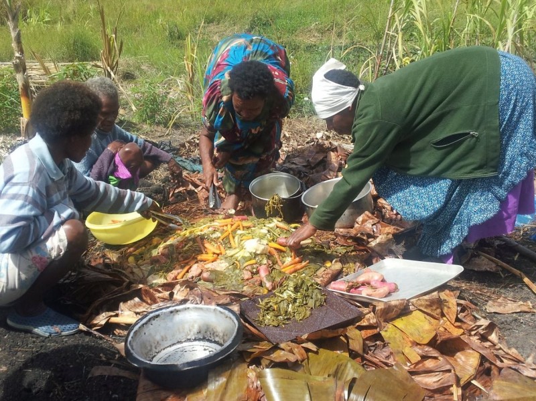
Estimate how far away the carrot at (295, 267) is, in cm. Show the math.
Opposite edges: (284, 272), (309, 261)
Actual size ≈ 19.0 cm
Apparent size = √((309 - 284)² + (272 - 261)²) = 27 px
Focal length ≈ 470 px
Depth = focal length · actual size / apparent size = 470 · 19.0 / 27 = 330.7 cm
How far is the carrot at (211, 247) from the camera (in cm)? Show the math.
Opposite edges: (203, 243), (220, 253)
Actual size ≈ 15.2 cm
Apparent size = √((220 - 203)² + (253 - 243)²) = 20 px
Depth = focal length · actual size / apparent size = 470 · 15.2 / 20 = 357.2 cm
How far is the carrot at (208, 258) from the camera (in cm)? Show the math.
Opposite edges: (196, 257), (217, 257)
Actual size ≈ 15.8 cm
Apparent size = 217 - 196 = 21 px
Depth = focal length · actual size / apparent size = 470 · 15.8 / 21 = 353.6 cm
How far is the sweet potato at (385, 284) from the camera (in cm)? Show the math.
Opposite edges: (370, 283), (397, 289)
Actual size ≈ 18.0 cm
Apparent size = √((397 - 370)² + (289 - 283)²) = 28 px
Depth = focal length · actual size / apparent size = 470 · 18.0 / 28 = 302.1 cm
